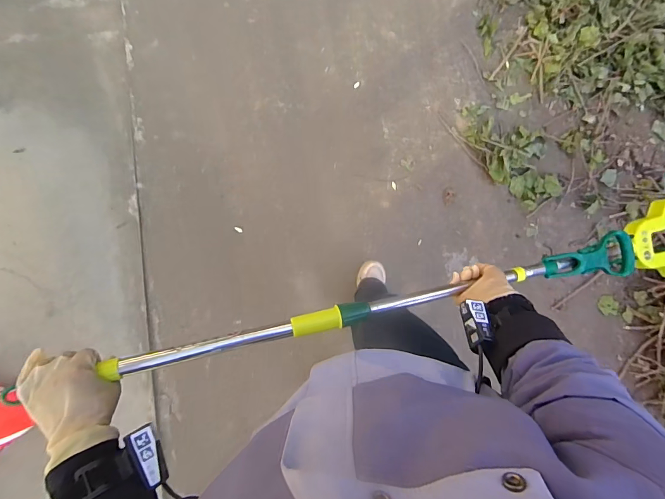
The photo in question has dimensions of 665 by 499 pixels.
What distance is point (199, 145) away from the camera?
1493 millimetres

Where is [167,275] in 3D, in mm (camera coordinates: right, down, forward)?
(-620, 99, 1458)

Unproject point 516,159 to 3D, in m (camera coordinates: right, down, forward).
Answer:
(0.678, -0.329, 1.379)

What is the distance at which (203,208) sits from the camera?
147.4 centimetres

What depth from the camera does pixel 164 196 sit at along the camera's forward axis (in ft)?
4.894

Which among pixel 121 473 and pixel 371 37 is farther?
pixel 371 37

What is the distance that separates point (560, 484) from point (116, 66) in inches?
72.77

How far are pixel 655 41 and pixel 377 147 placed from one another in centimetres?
108.0

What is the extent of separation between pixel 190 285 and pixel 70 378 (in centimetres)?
99.8

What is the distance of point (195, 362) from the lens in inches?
57.35

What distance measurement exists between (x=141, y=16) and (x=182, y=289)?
3.596 ft

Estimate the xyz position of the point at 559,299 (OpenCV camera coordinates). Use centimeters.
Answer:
(85.9, 18.8, 141.6)

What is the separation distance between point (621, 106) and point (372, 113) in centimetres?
97.4

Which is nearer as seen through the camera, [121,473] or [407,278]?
[121,473]

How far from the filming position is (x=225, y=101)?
4.899 ft

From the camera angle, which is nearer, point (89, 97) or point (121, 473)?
point (121, 473)

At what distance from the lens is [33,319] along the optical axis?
4.661 ft

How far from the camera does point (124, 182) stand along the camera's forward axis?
4.875 feet

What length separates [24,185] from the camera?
1504 millimetres

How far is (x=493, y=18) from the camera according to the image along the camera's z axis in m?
1.470

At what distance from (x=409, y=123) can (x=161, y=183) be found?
39.03 inches
